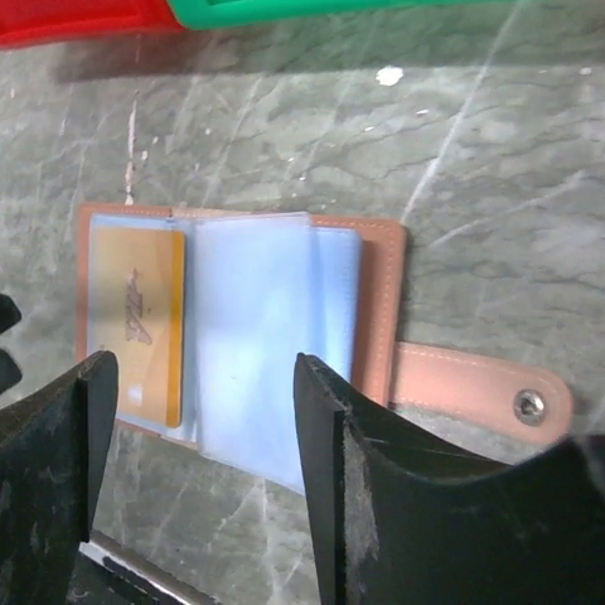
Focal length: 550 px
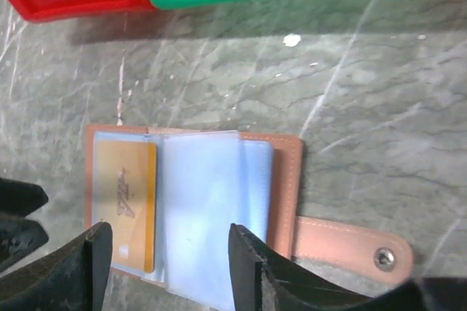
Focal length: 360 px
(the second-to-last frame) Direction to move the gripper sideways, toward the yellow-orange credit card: left.
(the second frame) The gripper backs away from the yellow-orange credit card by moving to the right.
